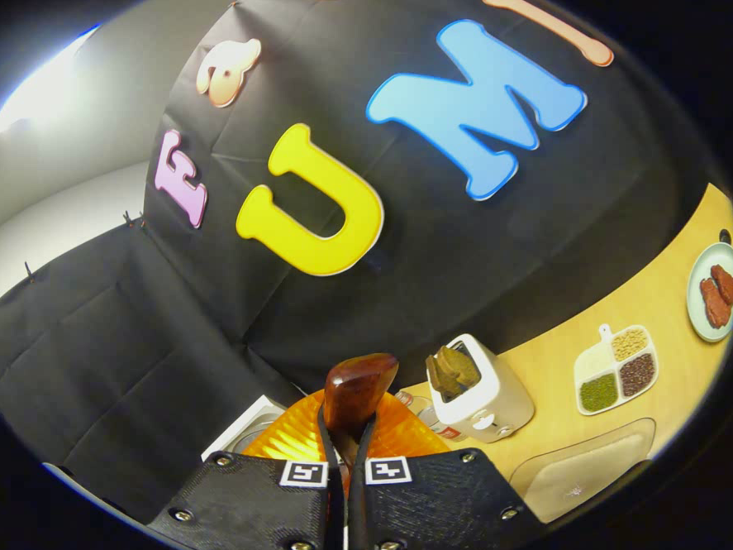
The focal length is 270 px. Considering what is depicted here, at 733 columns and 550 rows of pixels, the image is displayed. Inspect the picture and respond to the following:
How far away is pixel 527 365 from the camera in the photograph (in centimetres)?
47.9

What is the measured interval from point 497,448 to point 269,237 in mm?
731

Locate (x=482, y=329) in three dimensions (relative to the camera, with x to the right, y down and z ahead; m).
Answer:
(0.265, 0.139, 0.553)

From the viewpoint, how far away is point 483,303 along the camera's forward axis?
517 millimetres

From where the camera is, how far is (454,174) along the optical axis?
410 millimetres

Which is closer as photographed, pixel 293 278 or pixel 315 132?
pixel 315 132

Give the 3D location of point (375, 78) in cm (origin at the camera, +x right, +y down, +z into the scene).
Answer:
(2.7, -39.9, 35.0)

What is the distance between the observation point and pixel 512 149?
0.347 meters

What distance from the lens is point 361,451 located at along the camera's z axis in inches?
2.98

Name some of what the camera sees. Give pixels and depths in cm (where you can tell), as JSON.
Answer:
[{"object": "cooker lid", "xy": [238, 437]}, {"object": "white toaster", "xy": [480, 395], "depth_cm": 34.5}, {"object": "wooden table", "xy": [556, 418]}, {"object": "shallow pale tray", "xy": [581, 471]}]

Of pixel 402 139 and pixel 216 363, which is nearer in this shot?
pixel 402 139

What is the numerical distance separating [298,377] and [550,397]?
2.359ft

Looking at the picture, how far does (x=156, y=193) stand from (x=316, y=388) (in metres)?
0.939

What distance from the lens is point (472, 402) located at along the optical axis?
1.137 feet

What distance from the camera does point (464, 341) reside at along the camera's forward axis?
49.3cm

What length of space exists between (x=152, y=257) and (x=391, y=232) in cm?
84.8

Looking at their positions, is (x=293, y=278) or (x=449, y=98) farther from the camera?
(x=293, y=278)

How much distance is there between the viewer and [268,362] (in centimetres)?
79.8
